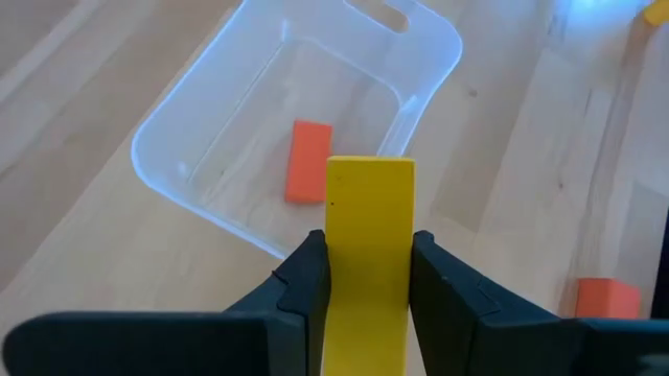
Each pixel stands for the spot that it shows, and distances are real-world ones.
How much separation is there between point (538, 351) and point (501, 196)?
29.3cm

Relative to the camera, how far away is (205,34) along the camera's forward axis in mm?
284

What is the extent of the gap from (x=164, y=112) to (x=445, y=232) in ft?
0.746

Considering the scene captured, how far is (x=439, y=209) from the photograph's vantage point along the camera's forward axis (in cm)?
29.2

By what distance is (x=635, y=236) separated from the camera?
1.091 ft

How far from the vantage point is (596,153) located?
13.71 inches

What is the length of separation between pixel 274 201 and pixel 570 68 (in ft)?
1.165

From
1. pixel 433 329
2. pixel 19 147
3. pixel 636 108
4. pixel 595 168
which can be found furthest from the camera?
pixel 636 108

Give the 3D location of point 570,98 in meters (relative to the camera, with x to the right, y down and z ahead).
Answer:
(0.249, -0.098, 0.359)

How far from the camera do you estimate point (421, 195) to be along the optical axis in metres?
0.291

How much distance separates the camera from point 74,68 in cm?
25.3

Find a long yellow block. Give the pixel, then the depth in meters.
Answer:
[368, 245], 0.098 meters

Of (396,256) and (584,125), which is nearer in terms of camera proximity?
(396,256)

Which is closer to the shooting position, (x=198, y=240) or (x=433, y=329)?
(x=433, y=329)

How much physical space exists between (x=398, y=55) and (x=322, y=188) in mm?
129

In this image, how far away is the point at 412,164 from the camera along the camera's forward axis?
9.6 centimetres

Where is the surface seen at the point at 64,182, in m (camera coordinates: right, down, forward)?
(-0.190, -0.006, 0.232)

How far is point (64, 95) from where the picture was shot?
0.247m
